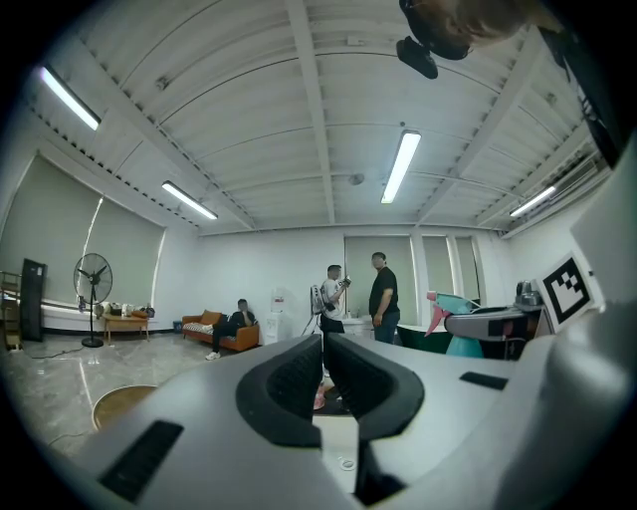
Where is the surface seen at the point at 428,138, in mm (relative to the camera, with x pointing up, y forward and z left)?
(1316, 1214, -1207)

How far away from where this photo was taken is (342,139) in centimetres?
140.7

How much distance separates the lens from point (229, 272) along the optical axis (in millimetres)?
3113

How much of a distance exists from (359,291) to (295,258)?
1.465m

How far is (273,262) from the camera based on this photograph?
3.082 metres

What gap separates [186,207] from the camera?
2.506 m

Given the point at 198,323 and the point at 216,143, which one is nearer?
the point at 216,143

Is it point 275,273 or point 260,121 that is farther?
point 275,273

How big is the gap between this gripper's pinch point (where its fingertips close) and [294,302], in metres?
2.903

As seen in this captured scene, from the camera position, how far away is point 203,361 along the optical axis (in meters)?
1.703

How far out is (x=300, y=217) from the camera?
10.078ft

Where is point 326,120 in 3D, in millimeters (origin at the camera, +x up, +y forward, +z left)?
(1341, 1183, -60)

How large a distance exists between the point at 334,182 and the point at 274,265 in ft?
6.550

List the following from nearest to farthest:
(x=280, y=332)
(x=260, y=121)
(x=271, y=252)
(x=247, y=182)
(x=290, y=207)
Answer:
(x=260, y=121), (x=247, y=182), (x=280, y=332), (x=290, y=207), (x=271, y=252)

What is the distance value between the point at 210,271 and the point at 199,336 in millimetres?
1545

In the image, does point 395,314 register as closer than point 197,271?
Yes

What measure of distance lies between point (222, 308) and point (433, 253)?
486.0 centimetres

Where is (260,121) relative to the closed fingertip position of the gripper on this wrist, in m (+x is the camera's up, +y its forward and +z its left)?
(1.415, 1.042, 0.618)

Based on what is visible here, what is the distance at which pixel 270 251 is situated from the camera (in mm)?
3152

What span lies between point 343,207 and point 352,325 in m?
2.090

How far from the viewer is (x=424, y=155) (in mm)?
1452

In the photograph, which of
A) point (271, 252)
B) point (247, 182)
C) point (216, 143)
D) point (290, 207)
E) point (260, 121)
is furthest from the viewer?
point (271, 252)

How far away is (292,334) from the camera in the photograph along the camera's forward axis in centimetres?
267.3

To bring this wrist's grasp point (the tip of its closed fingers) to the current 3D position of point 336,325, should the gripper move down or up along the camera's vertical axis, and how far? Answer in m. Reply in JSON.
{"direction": "down", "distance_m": 0.886}

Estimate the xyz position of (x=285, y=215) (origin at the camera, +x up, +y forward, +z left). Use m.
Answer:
(0.844, 3.038, 0.746)

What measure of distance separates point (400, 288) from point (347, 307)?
1.156 metres

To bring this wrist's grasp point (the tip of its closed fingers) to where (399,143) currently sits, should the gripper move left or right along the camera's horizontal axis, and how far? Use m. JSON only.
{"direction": "right", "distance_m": 0.726}
